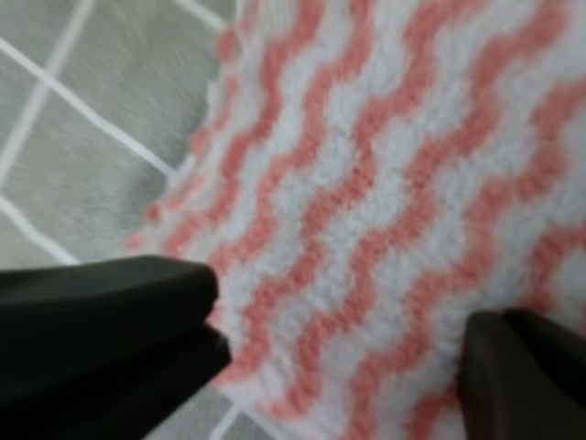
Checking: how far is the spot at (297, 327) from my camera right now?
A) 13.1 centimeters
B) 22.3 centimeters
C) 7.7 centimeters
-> A)
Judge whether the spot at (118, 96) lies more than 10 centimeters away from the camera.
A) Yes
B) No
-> A)
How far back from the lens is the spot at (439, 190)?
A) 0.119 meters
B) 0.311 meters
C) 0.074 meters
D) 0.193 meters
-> A)
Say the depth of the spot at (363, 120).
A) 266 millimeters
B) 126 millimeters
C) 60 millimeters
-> B)
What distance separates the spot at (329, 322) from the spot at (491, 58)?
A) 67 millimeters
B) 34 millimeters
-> A)
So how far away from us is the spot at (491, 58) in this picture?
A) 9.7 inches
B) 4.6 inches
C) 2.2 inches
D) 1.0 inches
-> B)
